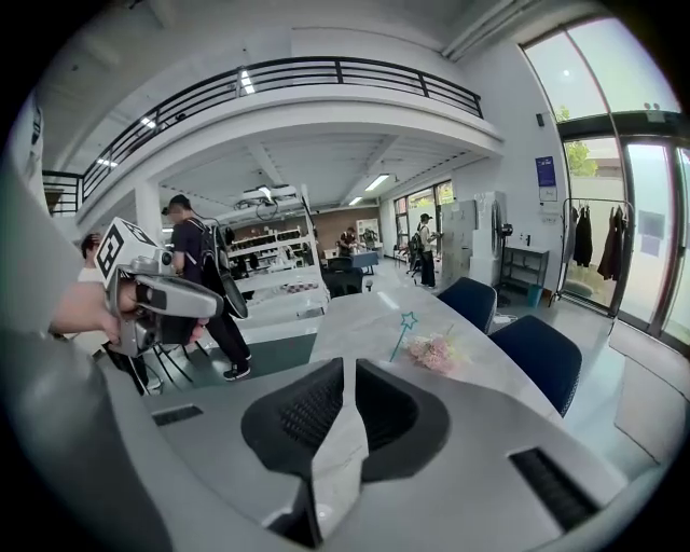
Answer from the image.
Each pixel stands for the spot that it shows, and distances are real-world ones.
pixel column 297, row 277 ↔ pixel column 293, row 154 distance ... 2.24 m
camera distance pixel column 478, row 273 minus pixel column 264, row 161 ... 0.62 m
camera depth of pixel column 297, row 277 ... 1.93 m
